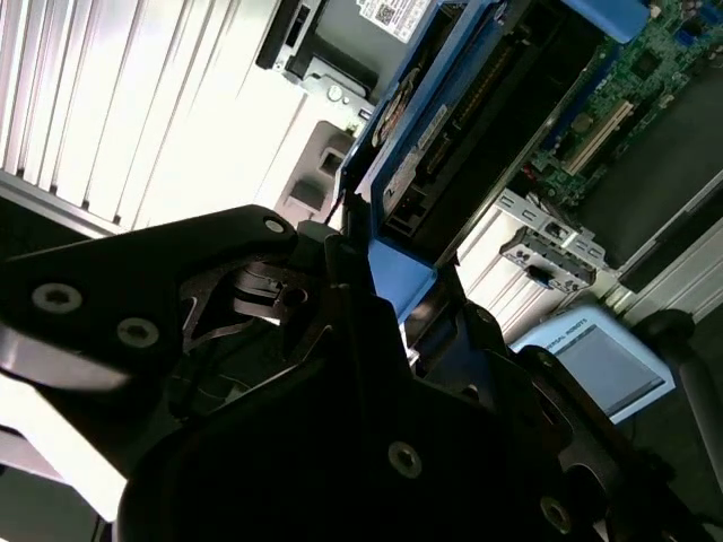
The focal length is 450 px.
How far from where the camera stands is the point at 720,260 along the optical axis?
557mm

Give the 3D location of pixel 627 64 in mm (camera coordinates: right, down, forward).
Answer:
(261, -199, 431)

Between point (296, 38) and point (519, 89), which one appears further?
point (296, 38)

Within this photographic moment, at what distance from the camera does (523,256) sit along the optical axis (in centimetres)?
41.6

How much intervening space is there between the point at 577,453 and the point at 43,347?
4.21 inches

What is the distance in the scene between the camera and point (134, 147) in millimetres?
511

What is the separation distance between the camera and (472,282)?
0.587 m

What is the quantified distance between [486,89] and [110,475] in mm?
117

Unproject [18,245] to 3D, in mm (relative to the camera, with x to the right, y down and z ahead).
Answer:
(-1166, -79, 1511)

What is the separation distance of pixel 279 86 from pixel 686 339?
608mm

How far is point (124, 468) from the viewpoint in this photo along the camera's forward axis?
60 millimetres

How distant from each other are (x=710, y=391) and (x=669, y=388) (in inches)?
3.06

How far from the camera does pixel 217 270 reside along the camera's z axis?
3.58 inches

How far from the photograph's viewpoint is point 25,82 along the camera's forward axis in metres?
0.479

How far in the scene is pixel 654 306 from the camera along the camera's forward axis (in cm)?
59.5

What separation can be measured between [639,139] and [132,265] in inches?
20.60

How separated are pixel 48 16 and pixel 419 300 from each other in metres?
0.524

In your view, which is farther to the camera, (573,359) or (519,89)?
(573,359)

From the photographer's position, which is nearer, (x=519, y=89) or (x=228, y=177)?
(x=519, y=89)

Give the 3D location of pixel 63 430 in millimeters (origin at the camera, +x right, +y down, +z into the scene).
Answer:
(-42, 23, 62)

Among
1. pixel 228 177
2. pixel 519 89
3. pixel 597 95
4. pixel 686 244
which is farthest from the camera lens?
pixel 228 177

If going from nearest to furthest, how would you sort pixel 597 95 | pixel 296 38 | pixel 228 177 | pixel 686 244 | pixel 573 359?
1. pixel 296 38
2. pixel 686 244
3. pixel 597 95
4. pixel 228 177
5. pixel 573 359

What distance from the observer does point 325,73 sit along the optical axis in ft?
0.994
